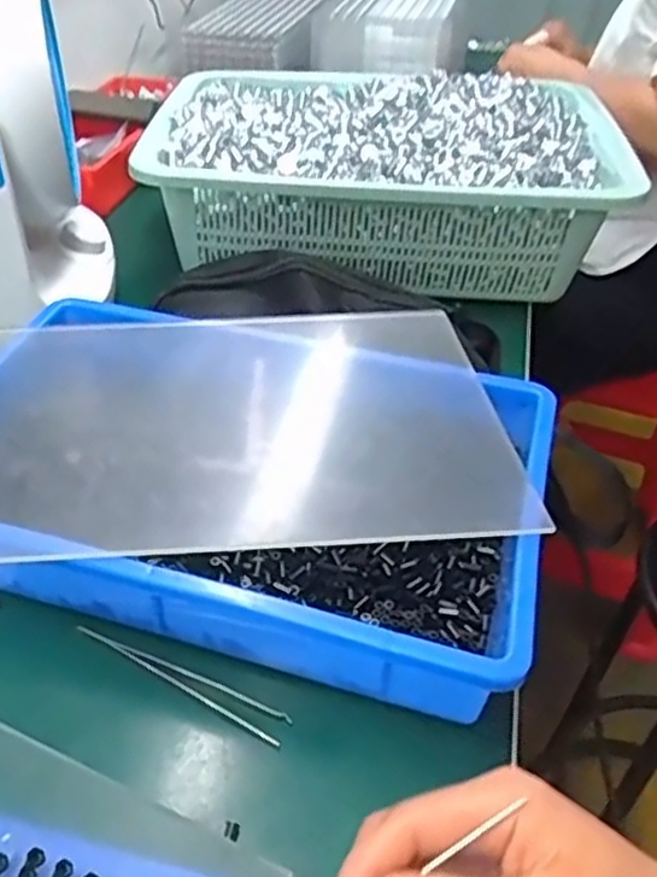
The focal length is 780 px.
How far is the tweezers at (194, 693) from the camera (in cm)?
41.8
